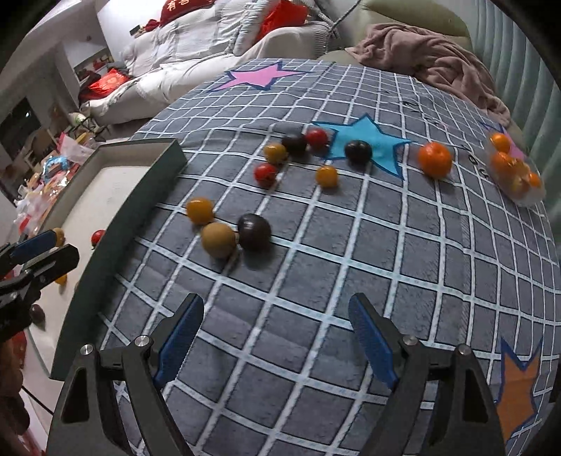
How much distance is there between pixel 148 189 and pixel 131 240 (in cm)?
5.3

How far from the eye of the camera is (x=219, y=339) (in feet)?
0.42

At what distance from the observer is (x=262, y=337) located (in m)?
0.13

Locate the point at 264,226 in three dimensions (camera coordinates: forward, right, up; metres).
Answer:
(0.149, -0.008, 0.009)

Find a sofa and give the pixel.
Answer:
(196, 53)

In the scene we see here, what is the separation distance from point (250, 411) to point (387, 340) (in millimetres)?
96

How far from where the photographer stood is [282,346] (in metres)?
0.12

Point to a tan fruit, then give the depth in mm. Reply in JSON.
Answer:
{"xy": [218, 239], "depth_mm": 146}

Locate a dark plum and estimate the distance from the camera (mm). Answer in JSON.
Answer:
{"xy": [254, 232], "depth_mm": 147}

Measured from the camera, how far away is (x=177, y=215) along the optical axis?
18.8 centimetres

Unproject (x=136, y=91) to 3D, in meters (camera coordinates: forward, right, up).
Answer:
(1.113, -1.077, 1.152)

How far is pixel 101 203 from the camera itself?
217 millimetres

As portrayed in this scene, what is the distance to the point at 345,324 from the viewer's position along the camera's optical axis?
0.12 meters

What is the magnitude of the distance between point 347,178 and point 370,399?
17.9 centimetres

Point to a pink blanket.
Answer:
[431, 60]

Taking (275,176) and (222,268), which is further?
(275,176)

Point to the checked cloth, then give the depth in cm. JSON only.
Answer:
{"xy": [316, 281], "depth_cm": 14.3}

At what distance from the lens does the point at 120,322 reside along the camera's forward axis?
0.14 m

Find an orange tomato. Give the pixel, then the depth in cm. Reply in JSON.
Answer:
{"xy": [200, 209], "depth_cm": 16.8}

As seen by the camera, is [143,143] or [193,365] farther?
[143,143]

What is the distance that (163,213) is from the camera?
0.19 metres

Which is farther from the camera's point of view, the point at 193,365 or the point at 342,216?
the point at 342,216
